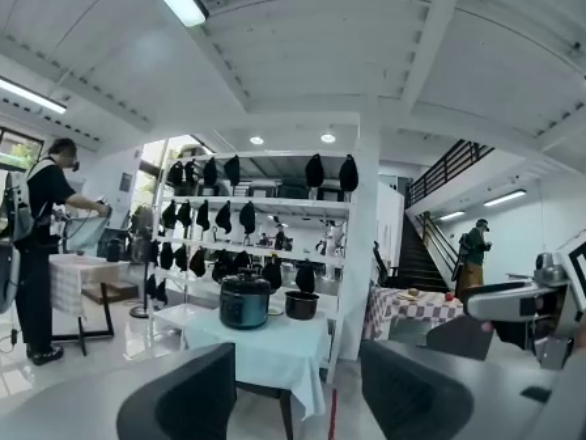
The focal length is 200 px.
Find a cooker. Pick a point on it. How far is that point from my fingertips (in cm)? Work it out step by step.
Where the fingertips would meet: pixel (311, 337), depth: about 11.0 cm
Cooker: pixel (245, 303), depth: about 86.7 cm
Ahead = object depth - fingertip depth = 86.7 - 11.0 = 75.7 cm
Right of the fingertips: about -24.9 cm
Down from the fingertips: about 20.3 cm
Distance = sqrt(ahead^2 + right^2 + down^2) = sqrt(75.7^2 + (-24.9)^2 + 20.3^2) = 82.2 cm
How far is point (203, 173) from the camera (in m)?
1.649
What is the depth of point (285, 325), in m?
1.017
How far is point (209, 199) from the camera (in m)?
1.689
